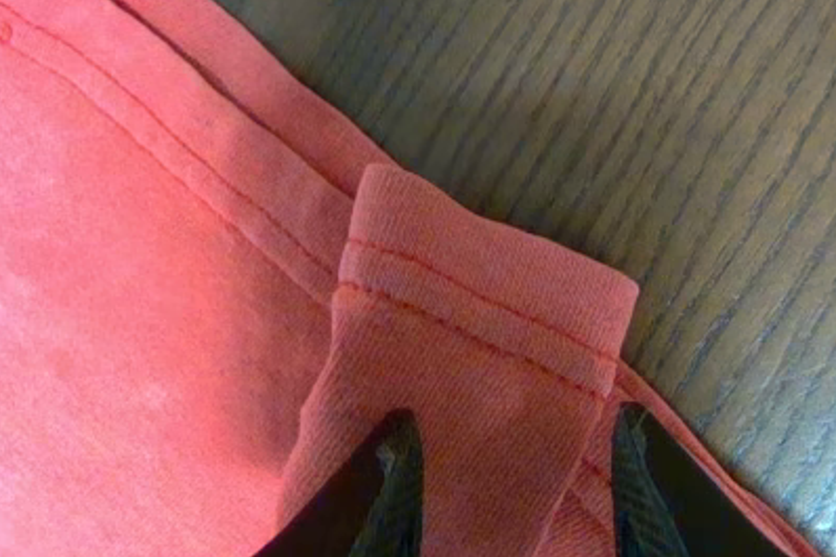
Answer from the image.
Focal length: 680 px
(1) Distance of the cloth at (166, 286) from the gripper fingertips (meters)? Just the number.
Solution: 0.078
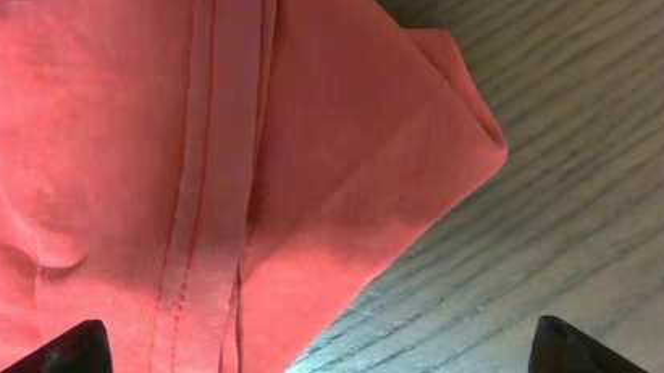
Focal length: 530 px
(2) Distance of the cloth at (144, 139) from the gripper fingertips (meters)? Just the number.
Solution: 0.089
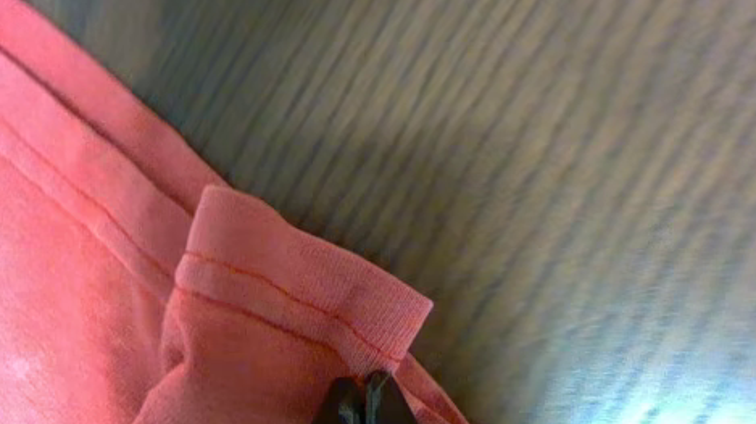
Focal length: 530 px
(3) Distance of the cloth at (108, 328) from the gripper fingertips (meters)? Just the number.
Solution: 0.058
